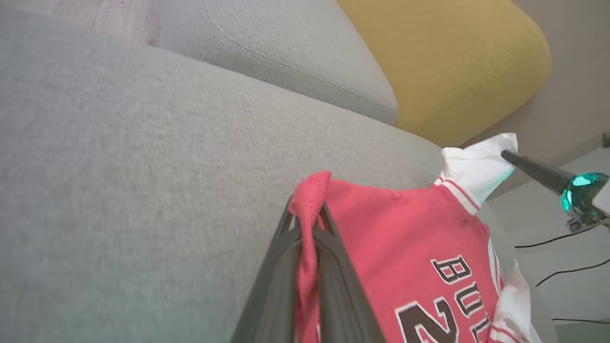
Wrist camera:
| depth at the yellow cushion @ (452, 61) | 59.2 centimetres |
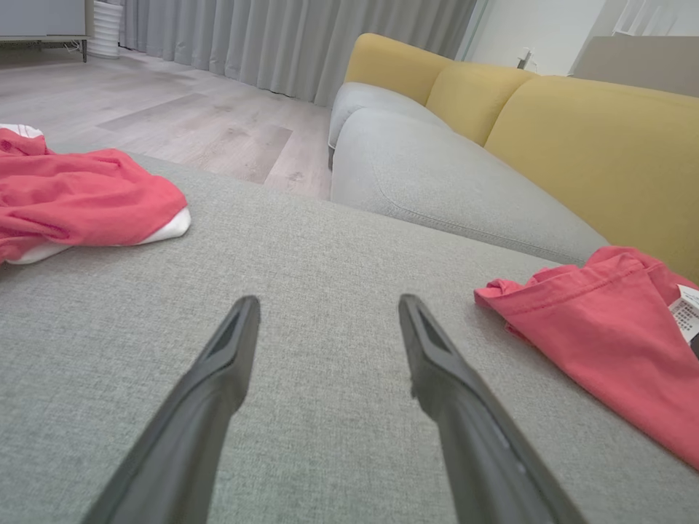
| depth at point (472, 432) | 6.6 centimetres |
